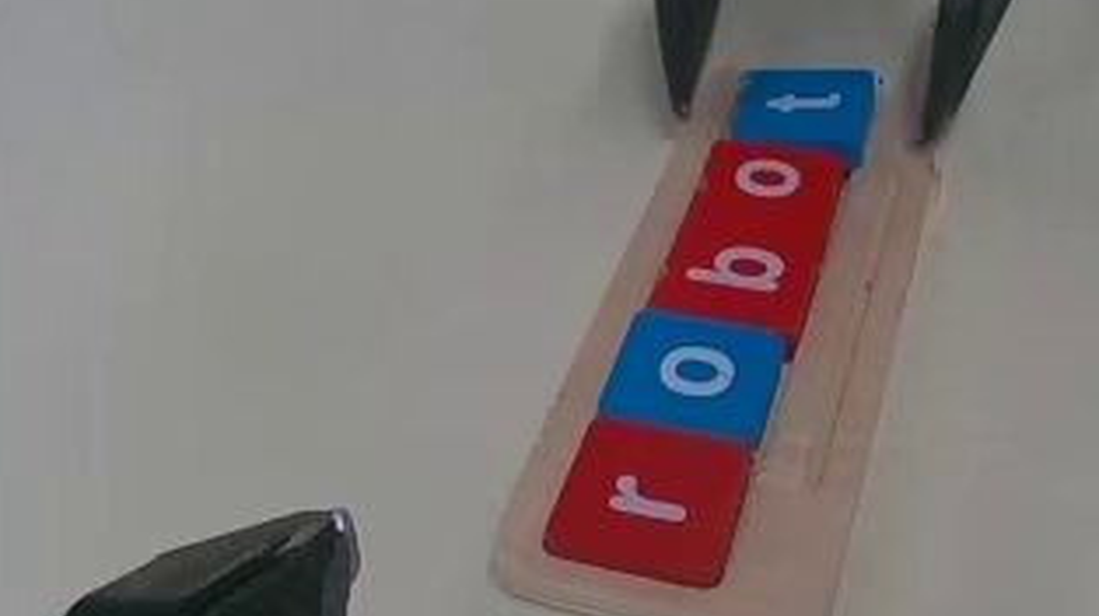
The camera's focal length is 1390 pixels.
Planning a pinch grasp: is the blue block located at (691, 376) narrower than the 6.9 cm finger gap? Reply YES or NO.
YES.
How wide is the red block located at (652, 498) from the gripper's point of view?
Approx. 2.9 cm.
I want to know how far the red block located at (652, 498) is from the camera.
Approx. 22.2 cm.
